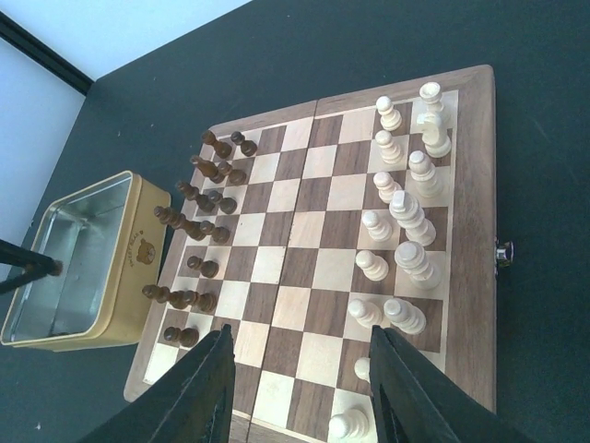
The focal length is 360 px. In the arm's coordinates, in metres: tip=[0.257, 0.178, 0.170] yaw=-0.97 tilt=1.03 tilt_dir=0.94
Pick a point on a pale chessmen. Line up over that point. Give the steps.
Pale chessmen: pixel (410, 256)
Going straight down, the gripper lands at: (428, 385)
Gap right in the picture: about 0.015 m, after correcting for the viewing angle (in raw pixels, the point is left of the landing spot)
Gap up in the picture: about 0.057 m
Picture right, in the arm's axes = (cos(yaw), sin(yaw)) = (cos(-0.97), sin(-0.97)) = (0.565, -0.825)
Picture up, in the arm's axes = (-sin(yaw), cos(yaw)) = (0.825, 0.565)
Move = gap right * picture right + gap up * picture up = 0.015 * (0.565, -0.825) + 0.057 * (0.825, 0.565) = (0.055, 0.020) m
Target = tip + move = (0.257, 0.178) + (0.055, 0.020) = (0.312, 0.198) m
Distance to move = sqrt(0.055^2 + 0.020^2) = 0.059 m
Lined up before moving (within 0.02 m)? 0.059 >= 0.02, so no
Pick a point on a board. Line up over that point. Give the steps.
Board: pixel (288, 281)
Going straight down, the gripper lands at: (428, 385)
Gap right in the picture: about -0.086 m
Gap up in the picture: about 0.074 m
Picture right, in the arm's axes = (cos(yaw), sin(yaw)) = (cos(-0.97), sin(-0.97)) = (0.565, -0.825)
Picture up, in the arm's axes = (-sin(yaw), cos(yaw)) = (0.825, 0.565)
Move = gap right * picture right + gap up * picture up = -0.086 * (0.565, -0.825) + 0.074 * (0.825, 0.565) = (0.012, 0.113) m
Target = tip + move = (0.257, 0.178) + (0.012, 0.113) = (0.269, 0.291) m
Distance to move = sqrt(0.012^2 + 0.113^2) = 0.114 m
Lined up before moving (within 0.02 m)? 0.114 >= 0.02, so no
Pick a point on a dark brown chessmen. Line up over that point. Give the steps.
Dark brown chessmen: pixel (249, 148)
Going straight down, the gripper lands at: (428, 385)
Gap right in the picture: about -0.125 m
Gap up in the picture: about 0.210 m
Picture right, in the arm's axes = (cos(yaw), sin(yaw)) = (cos(-0.97), sin(-0.97)) = (0.565, -0.825)
Picture up, in the arm's axes = (-sin(yaw), cos(yaw)) = (0.825, 0.565)
Move = gap right * picture right + gap up * picture up = -0.125 * (0.565, -0.825) + 0.210 * (0.825, 0.565) = (0.103, 0.222) m
Target = tip + move = (0.257, 0.178) + (0.103, 0.222) = (0.360, 0.400) m
Distance to move = sqrt(0.103^2 + 0.222^2) = 0.245 m
Lined up before moving (within 0.02 m)? 0.245 >= 0.02, so no
